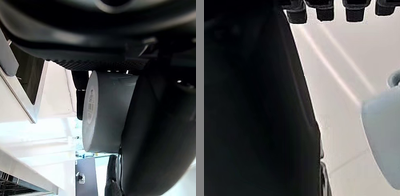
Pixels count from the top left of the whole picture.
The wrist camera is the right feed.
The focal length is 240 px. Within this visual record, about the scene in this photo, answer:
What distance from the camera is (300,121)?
0.202 feet

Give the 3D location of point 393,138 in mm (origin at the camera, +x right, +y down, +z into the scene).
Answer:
(61, 27, 160)

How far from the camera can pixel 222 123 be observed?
50 mm

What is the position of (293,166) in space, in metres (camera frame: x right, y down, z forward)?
(-0.002, 0.016, 0.060)

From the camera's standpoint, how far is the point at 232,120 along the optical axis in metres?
0.050

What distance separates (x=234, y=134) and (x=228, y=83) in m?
0.011

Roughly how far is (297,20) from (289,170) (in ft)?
0.316

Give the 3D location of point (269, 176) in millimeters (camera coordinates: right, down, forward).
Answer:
(-7, 17, 57)

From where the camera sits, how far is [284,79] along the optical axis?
56 millimetres

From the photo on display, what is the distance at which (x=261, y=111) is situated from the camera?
0.052 metres

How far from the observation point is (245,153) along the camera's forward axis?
53 millimetres

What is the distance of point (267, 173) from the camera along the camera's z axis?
5.7 centimetres

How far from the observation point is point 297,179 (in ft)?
0.200

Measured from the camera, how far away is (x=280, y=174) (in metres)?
0.058

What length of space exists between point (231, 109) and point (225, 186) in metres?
0.018
